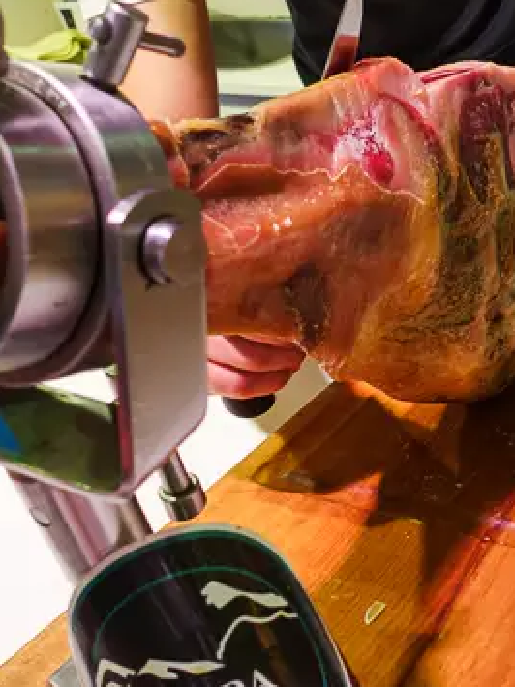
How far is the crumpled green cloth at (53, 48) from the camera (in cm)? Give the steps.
Edges: (7, 47), (88, 47)
Physical size ≈ 16.6 cm
Size in the image = 88 - 7 = 81 px
Focal length ≈ 1000 px
Depth = focal length · physical size / size in the image = 1000 · 16.6 / 81 = 204.9 cm
